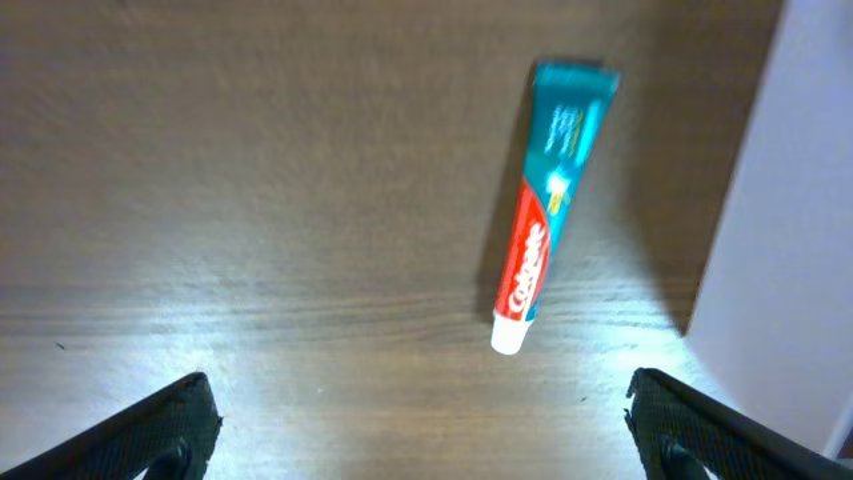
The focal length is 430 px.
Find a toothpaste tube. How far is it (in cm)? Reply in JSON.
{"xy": [573, 87], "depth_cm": 18.9}
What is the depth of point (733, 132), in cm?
20.3
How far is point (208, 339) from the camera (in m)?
0.255
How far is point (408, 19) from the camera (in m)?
0.185
